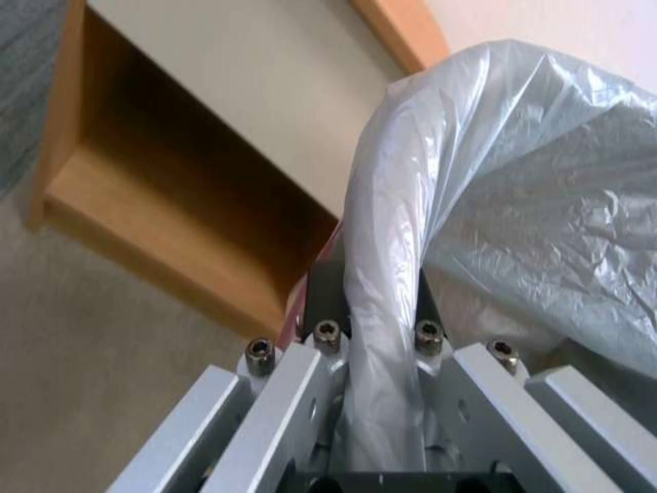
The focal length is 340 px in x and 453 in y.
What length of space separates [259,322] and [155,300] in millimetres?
157

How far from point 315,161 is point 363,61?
0.095m

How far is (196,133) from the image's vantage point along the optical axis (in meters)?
0.597

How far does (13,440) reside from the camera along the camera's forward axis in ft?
1.137

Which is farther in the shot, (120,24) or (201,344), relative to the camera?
(201,344)

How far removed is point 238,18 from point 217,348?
1.283ft

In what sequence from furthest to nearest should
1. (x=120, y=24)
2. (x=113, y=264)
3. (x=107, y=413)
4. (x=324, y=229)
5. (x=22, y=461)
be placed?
(x=324, y=229)
(x=113, y=264)
(x=107, y=413)
(x=22, y=461)
(x=120, y=24)

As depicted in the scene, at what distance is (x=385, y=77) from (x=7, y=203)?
0.484 meters

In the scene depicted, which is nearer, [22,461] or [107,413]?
[22,461]

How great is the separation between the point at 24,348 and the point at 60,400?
6.0cm

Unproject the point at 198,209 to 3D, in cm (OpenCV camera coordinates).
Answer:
(-21.0, -4.5, 53.3)

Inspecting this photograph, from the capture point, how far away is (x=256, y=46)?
0.291m

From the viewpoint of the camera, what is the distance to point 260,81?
31.0 centimetres

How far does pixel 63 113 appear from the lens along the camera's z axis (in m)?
0.340

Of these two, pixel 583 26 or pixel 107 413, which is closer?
pixel 107 413

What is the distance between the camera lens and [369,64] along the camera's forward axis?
0.295 meters

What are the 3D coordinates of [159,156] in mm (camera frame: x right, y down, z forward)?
(-267, -106, 521)

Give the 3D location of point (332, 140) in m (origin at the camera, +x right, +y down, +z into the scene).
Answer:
(0.003, -0.081, 0.341)

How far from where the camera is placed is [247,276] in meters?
0.546

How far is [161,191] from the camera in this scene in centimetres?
49.9

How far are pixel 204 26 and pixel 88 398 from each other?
1.170 ft

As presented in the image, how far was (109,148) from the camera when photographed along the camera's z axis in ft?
1.533

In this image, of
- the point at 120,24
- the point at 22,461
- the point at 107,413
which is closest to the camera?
the point at 120,24
